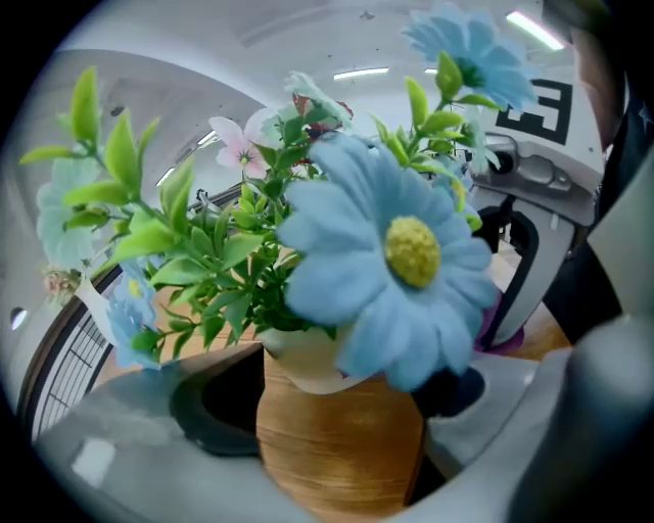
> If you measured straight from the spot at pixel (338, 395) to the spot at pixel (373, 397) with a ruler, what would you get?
2.7 cm
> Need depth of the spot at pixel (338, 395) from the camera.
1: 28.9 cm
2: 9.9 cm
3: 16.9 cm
2
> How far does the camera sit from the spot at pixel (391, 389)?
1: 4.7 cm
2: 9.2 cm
2
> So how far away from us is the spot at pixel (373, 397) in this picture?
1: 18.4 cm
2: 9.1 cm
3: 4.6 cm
2
